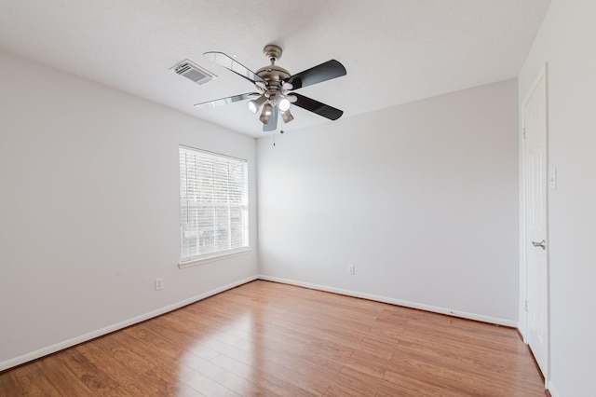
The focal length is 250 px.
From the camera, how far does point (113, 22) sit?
170cm

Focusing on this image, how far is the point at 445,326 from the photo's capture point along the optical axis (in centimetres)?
255

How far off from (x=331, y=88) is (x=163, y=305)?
10.4ft

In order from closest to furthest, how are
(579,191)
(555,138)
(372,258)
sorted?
(579,191) < (555,138) < (372,258)

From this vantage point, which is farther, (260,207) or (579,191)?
(260,207)

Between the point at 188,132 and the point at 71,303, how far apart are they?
221cm

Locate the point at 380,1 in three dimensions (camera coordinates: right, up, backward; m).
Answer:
(0.51, 1.23, -1.55)

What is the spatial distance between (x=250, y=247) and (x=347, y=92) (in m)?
2.88

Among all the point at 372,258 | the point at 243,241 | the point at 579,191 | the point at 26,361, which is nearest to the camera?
the point at 579,191

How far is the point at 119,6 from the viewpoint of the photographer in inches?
61.9

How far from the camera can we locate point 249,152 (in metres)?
4.32

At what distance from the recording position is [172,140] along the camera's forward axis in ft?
10.4

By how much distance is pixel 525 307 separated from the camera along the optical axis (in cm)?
224

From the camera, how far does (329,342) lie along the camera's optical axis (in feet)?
7.50

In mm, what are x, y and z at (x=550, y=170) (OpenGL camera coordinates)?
(1619, 182, -1592)

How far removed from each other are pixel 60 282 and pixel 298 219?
9.16 feet

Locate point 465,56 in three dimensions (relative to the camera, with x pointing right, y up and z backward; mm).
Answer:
(1426, 1211, -2121)

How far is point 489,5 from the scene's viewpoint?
158 cm

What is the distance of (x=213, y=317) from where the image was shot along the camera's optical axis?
9.38 ft

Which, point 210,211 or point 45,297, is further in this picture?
point 210,211

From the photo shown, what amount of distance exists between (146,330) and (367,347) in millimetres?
2202

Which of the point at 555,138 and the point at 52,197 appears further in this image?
the point at 52,197

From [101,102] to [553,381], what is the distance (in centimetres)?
424
